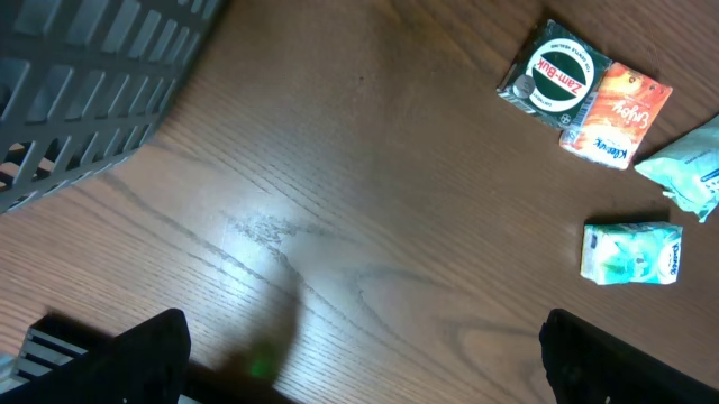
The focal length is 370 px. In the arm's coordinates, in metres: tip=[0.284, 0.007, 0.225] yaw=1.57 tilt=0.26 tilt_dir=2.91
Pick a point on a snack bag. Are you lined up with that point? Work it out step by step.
Snack bag: pixel (602, 138)
Going straight down, the gripper lands at: (344, 187)
Error right in the image: about 0.209 m
Error up in the image: about 0.046 m
Image right, in the arm's axes = (cos(yaw), sin(yaw)) = (cos(1.57), sin(1.57)) = (0.001, 1.000)
Image up, in the arm's axes = (-sin(yaw), cos(yaw)) = (-1.000, 0.001)
Move = error right * image right + error up * image up = 0.209 * (0.001, 1.000) + 0.046 * (-1.000, 0.001) = (-0.046, 0.209) m
Goal = tip + move = (0.284, 0.007) + (-0.046, 0.209) = (0.238, 0.216) m
Length of the move = sqrt((-0.046)^2 + 0.209^2) = 0.214 m
Lined up (within 0.02 m)? 0.214 >= 0.02, so no
